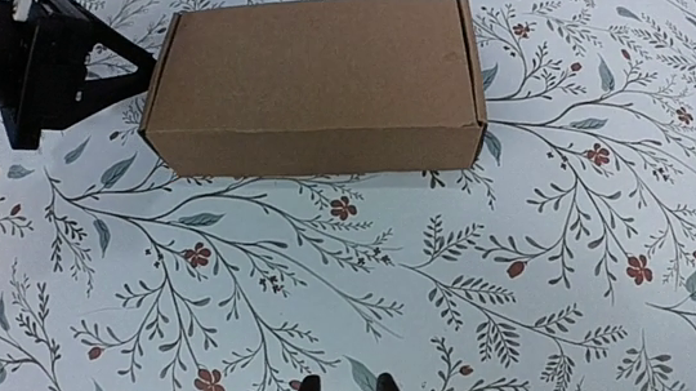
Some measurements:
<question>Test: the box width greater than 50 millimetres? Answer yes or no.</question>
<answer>yes</answer>
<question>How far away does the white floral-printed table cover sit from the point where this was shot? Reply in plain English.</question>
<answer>The white floral-printed table cover sits about 228 millimetres away.</answer>
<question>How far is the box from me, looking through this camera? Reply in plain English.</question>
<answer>219 millimetres, roughly.</answer>
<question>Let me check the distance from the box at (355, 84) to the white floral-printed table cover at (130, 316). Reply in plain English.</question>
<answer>Straight line: 184 millimetres.</answer>
